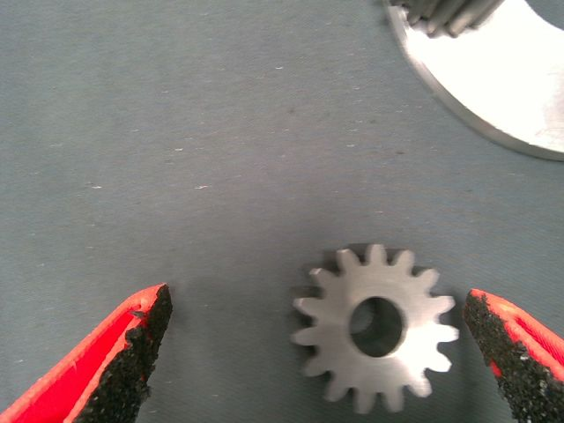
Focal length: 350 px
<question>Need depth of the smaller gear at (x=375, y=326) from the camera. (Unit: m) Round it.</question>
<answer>I'd estimate 0.11 m.</answer>
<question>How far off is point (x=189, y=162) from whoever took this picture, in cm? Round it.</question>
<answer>11 cm.</answer>
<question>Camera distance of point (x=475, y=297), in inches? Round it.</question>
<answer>Roughly 4 in.</answer>
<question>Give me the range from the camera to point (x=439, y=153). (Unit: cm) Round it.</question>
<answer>It's 12 cm away.</answer>
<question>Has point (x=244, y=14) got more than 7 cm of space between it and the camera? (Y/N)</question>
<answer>Y</answer>
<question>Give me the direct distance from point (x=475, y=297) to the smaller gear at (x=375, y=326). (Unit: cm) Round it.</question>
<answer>That's roughly 3 cm.</answer>
